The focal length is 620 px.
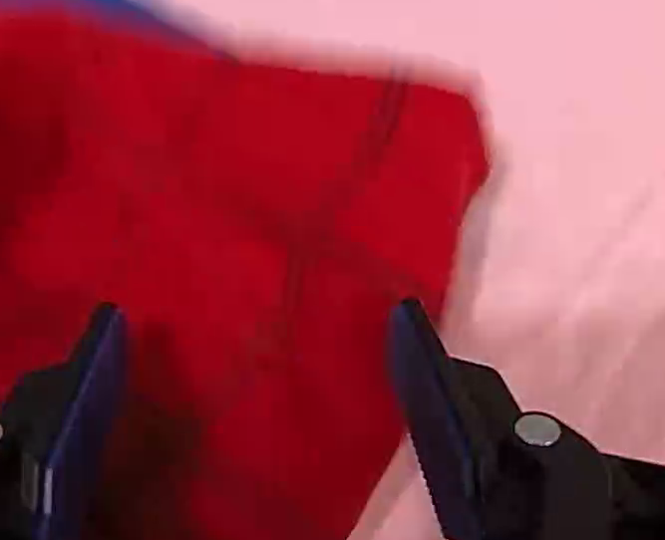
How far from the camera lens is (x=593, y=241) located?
0.17 m

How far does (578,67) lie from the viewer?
0.680ft

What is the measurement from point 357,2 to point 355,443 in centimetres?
17.0

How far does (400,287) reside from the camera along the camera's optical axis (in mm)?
142

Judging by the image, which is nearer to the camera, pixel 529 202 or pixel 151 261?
pixel 151 261

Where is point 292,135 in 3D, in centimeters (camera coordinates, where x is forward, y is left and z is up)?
(15.2, 1.0, 3.4)

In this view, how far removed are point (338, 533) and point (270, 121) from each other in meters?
0.10

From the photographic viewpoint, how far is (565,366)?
15.6 centimetres

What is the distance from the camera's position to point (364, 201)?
5.74 inches

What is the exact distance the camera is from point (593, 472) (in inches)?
2.96

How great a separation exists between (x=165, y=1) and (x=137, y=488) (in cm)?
19.4

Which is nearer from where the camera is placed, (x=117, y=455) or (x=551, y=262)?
(x=117, y=455)

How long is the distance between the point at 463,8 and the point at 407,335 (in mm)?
161

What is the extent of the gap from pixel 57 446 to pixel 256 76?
0.374 ft

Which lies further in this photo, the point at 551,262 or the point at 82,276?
the point at 551,262

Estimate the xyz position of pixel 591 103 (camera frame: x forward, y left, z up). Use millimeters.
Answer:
(199, -93, 55)

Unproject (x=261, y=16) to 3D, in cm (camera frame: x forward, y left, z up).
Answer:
(22.3, 2.7, 9.8)

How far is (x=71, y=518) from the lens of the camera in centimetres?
7.6

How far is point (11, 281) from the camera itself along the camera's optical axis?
147 millimetres

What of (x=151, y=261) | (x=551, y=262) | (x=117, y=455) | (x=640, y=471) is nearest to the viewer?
(x=640, y=471)

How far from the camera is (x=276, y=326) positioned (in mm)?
137

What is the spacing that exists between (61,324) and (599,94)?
190 mm

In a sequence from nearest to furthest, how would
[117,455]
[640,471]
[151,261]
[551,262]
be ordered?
[640,471]
[117,455]
[151,261]
[551,262]
